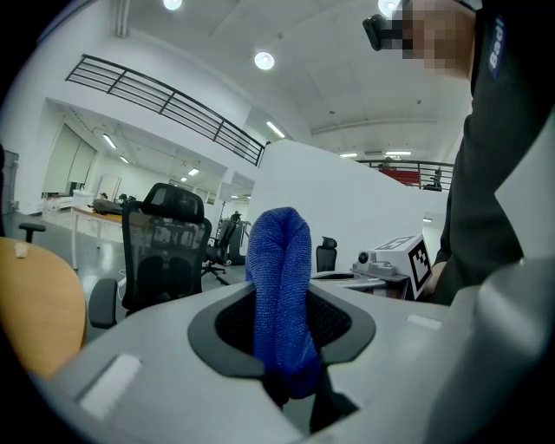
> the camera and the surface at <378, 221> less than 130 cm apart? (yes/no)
No
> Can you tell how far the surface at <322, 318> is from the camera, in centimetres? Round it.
8 cm
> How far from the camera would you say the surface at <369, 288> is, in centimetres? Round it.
12 cm
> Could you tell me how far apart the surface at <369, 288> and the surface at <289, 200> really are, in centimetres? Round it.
281 cm
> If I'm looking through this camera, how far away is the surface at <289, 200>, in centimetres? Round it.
288 cm
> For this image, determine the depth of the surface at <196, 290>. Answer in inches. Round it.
26 in
